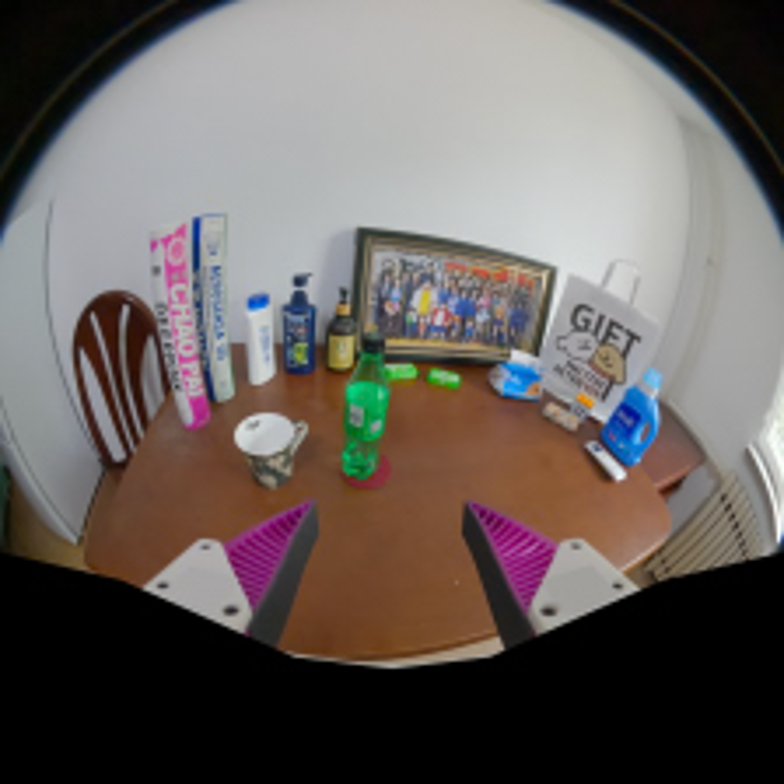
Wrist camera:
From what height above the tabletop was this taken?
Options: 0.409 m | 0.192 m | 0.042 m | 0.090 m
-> 0.409 m
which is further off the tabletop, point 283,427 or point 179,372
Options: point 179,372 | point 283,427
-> point 179,372
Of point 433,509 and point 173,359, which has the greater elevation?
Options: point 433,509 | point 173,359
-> point 173,359
